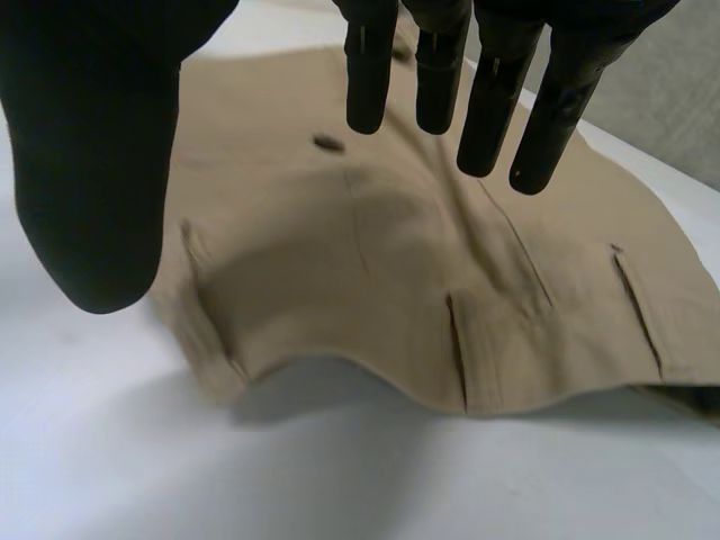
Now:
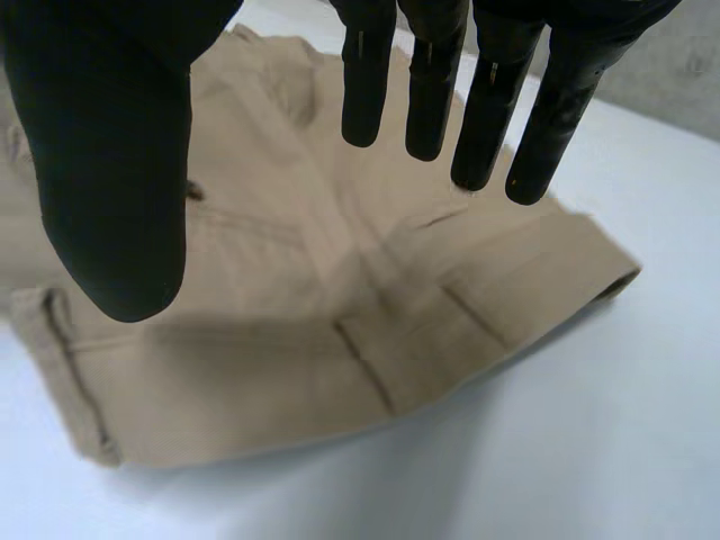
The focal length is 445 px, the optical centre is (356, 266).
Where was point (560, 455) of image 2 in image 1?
out of view
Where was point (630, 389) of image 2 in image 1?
out of view
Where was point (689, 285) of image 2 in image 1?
out of view
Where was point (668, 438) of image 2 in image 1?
out of view
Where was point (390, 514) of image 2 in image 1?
out of view
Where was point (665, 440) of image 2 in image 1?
out of view
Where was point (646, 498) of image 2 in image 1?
out of view
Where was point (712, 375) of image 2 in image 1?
out of view
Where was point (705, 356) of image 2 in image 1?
out of view
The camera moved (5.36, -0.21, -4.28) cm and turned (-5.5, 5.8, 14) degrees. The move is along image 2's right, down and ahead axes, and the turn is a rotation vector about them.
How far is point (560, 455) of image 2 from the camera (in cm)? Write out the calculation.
In image 1: out of view, so can't triangulate
Depth by eye ≈ 19.6 cm
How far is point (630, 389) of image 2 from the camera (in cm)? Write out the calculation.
In image 1: out of view, so can't triangulate
Depth by eye ≈ 22.9 cm
